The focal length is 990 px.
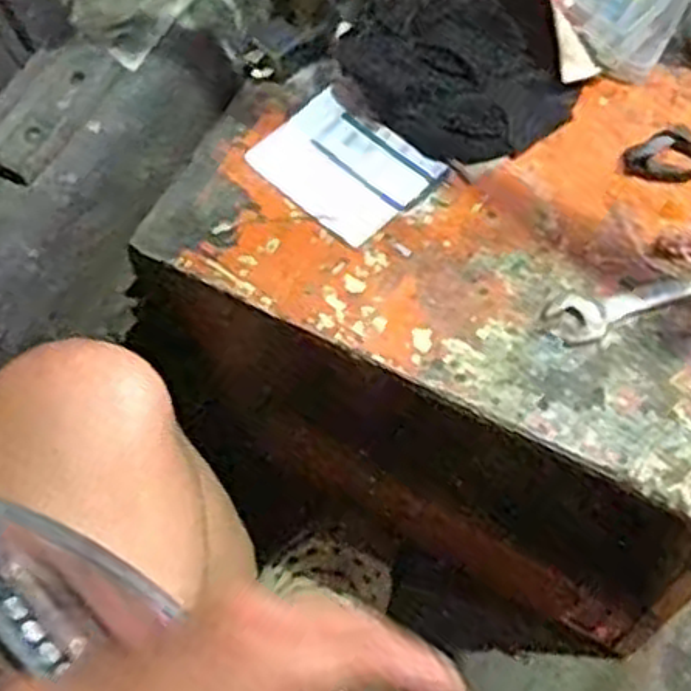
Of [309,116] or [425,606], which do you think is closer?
[309,116]

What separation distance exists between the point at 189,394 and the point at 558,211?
1.447 ft

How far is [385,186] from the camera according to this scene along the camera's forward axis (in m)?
0.66

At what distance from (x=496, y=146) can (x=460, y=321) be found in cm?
13.3

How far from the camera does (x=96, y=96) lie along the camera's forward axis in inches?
24.18

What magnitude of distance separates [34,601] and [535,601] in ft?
1.98

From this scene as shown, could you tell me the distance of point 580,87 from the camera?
659mm

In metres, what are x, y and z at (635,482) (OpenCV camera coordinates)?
(0.166, 0.078, 0.563)

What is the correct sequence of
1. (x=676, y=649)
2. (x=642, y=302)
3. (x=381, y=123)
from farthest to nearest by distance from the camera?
(x=676, y=649) > (x=381, y=123) > (x=642, y=302)

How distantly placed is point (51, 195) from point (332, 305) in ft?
0.59

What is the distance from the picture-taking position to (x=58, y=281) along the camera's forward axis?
629mm

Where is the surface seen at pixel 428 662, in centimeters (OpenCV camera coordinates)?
(3.3, 12.5, 39.7)

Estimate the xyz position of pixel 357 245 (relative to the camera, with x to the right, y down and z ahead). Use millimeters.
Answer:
(8, -65, 639)

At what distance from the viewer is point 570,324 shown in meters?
0.60

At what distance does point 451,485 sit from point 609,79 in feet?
1.52

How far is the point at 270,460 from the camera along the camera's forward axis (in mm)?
980

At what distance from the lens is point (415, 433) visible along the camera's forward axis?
99.0 cm

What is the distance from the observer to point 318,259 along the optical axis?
25.22 inches

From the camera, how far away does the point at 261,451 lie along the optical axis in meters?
0.98

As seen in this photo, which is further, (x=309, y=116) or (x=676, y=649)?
(x=676, y=649)

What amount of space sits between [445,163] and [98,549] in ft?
1.07

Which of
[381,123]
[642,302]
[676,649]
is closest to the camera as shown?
[642,302]

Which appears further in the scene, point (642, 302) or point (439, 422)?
point (439, 422)
